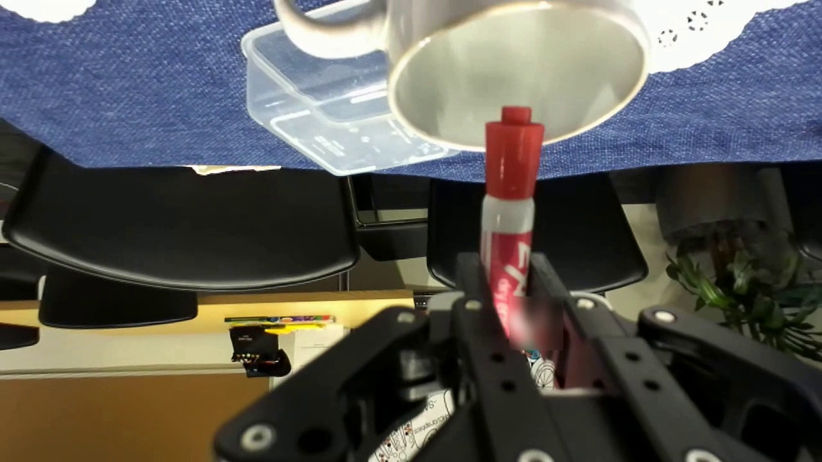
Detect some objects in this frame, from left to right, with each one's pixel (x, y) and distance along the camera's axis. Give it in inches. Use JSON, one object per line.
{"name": "black chair", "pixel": [20, 273], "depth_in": 87.7}
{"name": "black chair", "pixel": [71, 299], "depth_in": 55.0}
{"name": "black chair", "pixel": [177, 228], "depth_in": 29.9}
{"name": "clear plastic container", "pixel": [336, 113], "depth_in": 11.6}
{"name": "white mug", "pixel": [404, 43], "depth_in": 5.7}
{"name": "black chair", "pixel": [581, 226], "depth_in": 40.2}
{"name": "white lace doily", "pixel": [682, 33], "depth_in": 11.3}
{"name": "green potted plant", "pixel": [766, 301], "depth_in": 71.2}

